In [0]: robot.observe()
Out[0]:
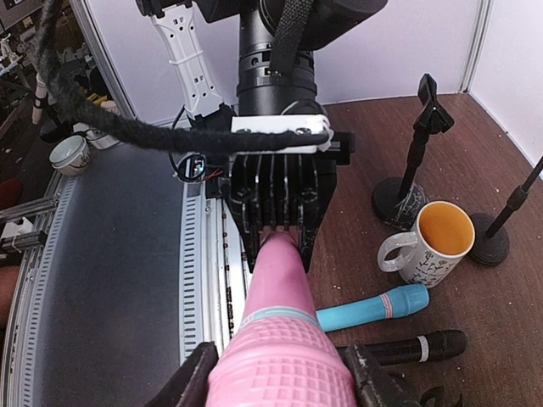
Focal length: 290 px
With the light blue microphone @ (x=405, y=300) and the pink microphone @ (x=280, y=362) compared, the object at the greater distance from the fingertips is the light blue microphone.
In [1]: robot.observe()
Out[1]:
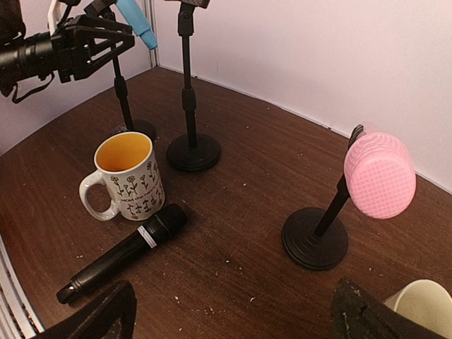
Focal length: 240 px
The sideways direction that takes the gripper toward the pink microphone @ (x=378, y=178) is right.
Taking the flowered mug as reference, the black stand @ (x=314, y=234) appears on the right side in the photo.
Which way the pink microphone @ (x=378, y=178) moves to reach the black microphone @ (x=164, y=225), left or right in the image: left.
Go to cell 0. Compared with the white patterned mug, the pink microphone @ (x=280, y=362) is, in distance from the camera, closer.
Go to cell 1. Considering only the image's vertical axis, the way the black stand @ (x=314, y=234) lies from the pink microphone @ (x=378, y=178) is down.
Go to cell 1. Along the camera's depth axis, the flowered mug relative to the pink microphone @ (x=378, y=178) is farther.
